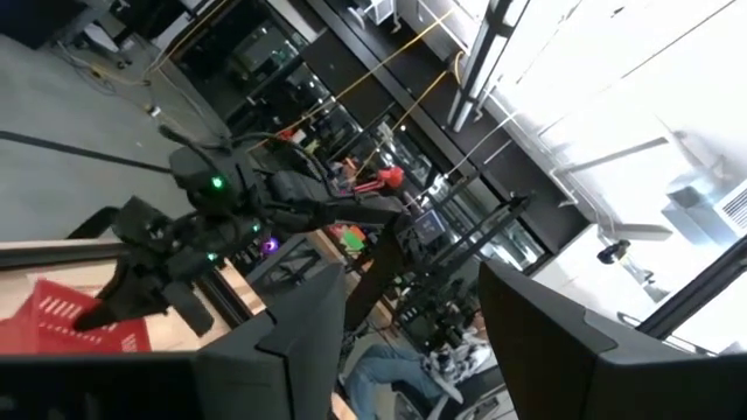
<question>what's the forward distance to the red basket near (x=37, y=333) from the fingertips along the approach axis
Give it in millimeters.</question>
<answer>196 millimeters</answer>
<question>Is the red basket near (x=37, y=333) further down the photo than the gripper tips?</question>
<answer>yes</answer>
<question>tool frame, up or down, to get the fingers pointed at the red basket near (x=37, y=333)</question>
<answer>down</answer>
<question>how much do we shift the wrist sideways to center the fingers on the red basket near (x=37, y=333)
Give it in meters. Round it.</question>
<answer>left by 0.33 meters</answer>
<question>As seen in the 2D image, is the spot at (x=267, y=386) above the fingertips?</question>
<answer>no</answer>
